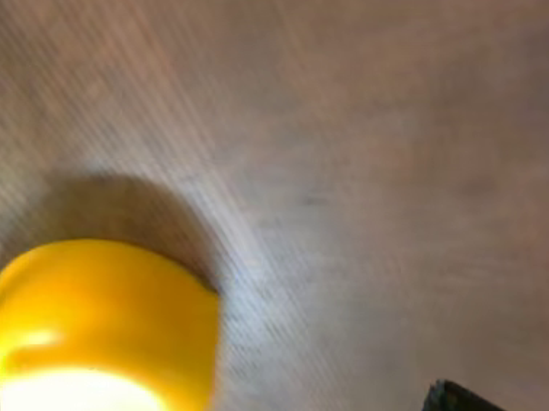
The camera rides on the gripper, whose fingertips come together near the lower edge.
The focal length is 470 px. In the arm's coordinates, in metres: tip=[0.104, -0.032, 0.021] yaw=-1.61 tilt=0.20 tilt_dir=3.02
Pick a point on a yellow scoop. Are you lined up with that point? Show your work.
Yellow scoop: pixel (96, 334)
Going straight down, the gripper lands at: (215, 273)
Offset right in the picture ~ -0.026 m
Offset up in the picture ~ 0.002 m
Picture right, in the arm's axes = (cos(yaw), sin(yaw)) = (cos(-1.61), sin(-1.61)) = (-0.039, -0.999)
Picture up, in the arm's axes = (-sin(yaw), cos(yaw)) = (0.999, -0.039)
Move = offset right * picture right + offset up * picture up = -0.026 * (-0.039, -0.999) + 0.002 * (0.999, -0.039) = (0.003, 0.026) m
Target = tip + move = (0.104, -0.032) + (0.003, 0.026) = (0.107, -0.006) m
Distance to move = sqrt(0.003**2 + 0.026**2) = 0.026 m
Lined up (within 0.02 m)? 0.026 >= 0.02, so no
